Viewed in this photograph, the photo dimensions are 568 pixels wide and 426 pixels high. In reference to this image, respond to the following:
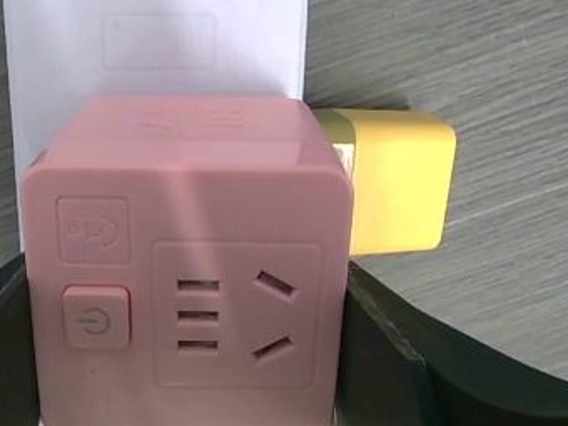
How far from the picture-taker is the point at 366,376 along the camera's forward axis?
11.6cm

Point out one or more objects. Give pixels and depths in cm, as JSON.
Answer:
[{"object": "pink cube plug", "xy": [182, 286], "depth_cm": 11.7}]

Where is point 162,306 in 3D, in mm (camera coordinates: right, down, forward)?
(-22, 17, 117)

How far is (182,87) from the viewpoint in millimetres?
167

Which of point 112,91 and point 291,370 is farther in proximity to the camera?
point 112,91

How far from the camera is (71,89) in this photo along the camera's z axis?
0.532ft

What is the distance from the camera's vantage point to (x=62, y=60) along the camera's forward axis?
159mm

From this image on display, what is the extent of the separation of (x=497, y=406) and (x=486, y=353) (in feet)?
0.096

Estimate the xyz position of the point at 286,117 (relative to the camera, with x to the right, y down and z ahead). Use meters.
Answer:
(0.000, -0.021, 0.147)

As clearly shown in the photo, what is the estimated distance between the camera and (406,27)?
210 millimetres

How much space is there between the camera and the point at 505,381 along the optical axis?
83mm

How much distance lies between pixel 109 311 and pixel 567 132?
0.179m

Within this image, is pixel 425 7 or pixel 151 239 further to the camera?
pixel 425 7

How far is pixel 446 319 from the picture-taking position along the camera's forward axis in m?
0.246

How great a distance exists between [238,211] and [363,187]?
8.1cm

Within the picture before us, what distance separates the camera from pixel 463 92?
0.220 meters

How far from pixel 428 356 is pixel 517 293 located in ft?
0.557

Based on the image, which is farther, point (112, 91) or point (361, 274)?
point (112, 91)
